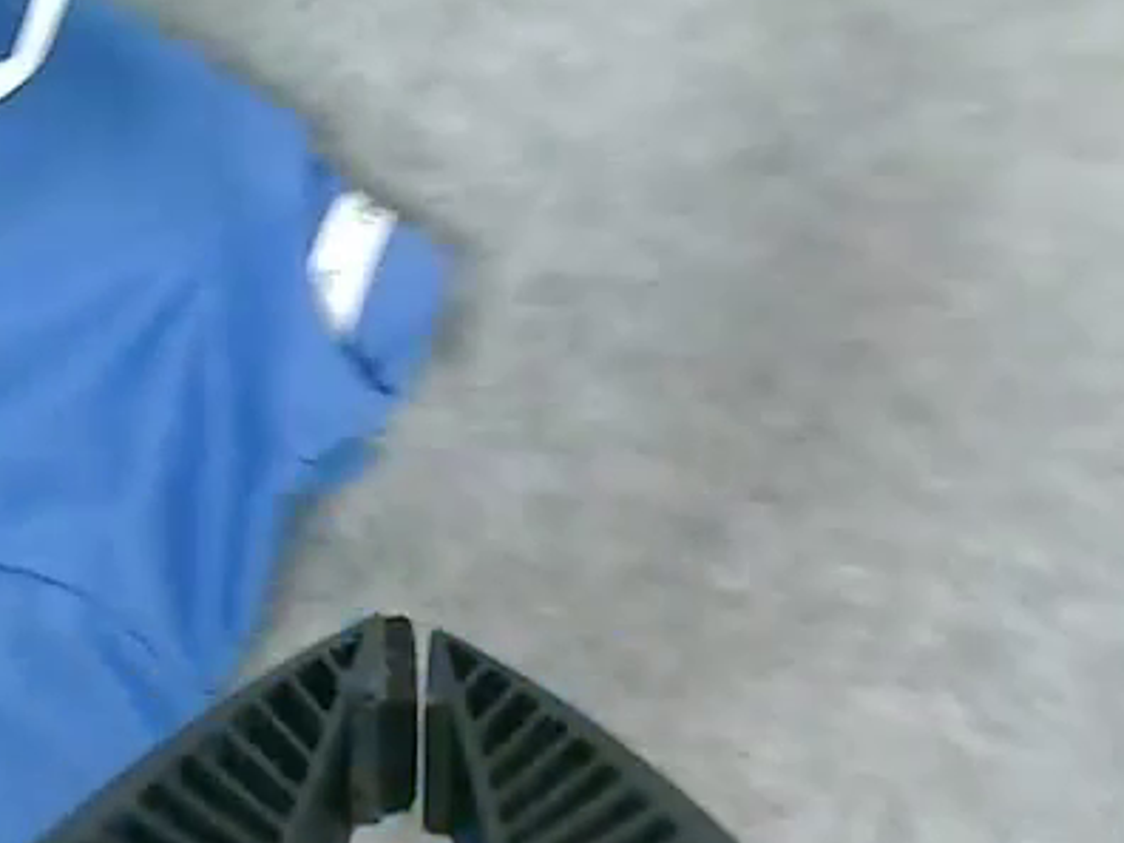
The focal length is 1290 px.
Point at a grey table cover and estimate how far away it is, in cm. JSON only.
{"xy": [932, 336], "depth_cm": 33.3}
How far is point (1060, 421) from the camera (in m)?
0.346
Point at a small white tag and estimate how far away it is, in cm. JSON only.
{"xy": [344, 265], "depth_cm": 27.7}
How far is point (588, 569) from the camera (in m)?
0.308
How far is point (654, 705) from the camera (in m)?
0.315
